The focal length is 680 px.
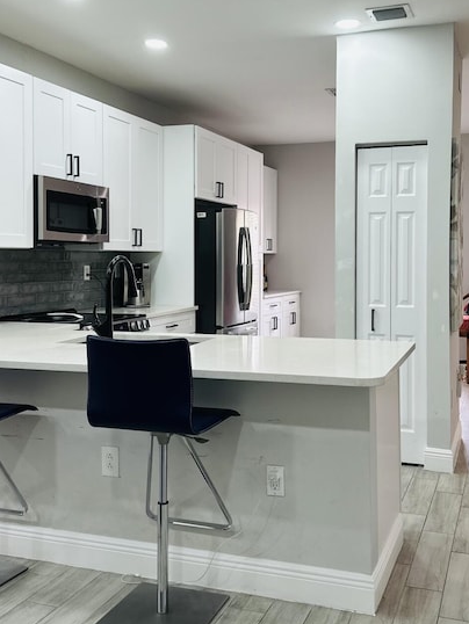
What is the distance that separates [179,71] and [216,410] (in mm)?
3288

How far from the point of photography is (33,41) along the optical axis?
14.1 feet

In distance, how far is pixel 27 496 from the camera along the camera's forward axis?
9.91 feet

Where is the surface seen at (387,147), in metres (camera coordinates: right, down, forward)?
(0.94, -1.02, 4.11)

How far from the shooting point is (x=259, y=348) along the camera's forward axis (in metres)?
2.87

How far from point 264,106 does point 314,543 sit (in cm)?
454

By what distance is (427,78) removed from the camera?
154 inches

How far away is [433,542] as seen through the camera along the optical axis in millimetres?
3092

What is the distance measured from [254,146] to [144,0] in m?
5.08

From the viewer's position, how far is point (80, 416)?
9.52 ft

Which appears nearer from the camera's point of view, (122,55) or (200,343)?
(200,343)

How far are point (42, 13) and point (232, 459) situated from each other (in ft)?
8.90

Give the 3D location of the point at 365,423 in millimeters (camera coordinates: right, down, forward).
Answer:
(471, 400, 2466)

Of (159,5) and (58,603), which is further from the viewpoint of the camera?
(159,5)

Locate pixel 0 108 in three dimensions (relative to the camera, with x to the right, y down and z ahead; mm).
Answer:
(-1286, -1125, 3769)

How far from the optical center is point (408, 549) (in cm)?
303

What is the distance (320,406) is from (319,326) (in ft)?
19.6

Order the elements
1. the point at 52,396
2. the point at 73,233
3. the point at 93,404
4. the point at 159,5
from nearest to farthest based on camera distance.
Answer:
1. the point at 93,404
2. the point at 52,396
3. the point at 159,5
4. the point at 73,233

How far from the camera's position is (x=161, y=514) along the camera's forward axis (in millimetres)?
2445

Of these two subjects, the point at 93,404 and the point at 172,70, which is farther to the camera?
the point at 172,70

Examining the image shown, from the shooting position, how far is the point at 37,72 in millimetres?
4522

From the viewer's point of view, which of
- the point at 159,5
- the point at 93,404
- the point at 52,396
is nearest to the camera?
the point at 93,404

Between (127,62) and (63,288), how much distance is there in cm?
169
